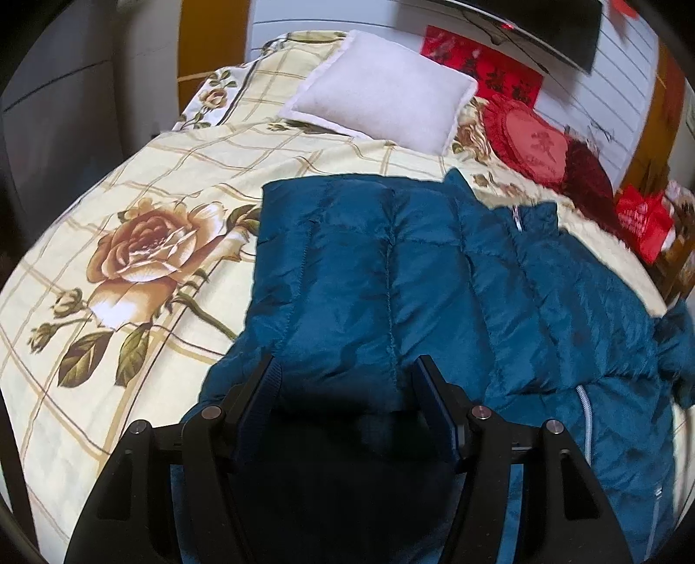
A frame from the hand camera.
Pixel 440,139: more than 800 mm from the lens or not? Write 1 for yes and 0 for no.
0
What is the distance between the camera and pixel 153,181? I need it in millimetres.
279
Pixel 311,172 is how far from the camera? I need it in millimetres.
332
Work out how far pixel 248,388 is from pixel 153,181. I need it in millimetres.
358
